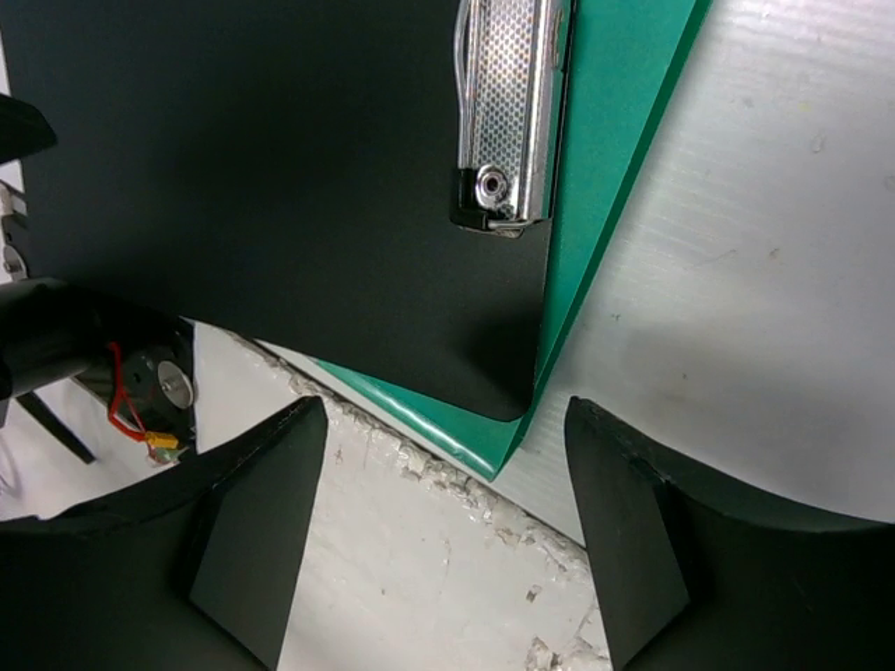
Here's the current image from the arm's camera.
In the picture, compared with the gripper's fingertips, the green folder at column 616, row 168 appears higher.
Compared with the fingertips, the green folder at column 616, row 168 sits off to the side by 0.044 m to the right.
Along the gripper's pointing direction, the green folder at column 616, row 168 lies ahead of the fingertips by 0.043 m.
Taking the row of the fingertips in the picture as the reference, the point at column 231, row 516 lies below it.
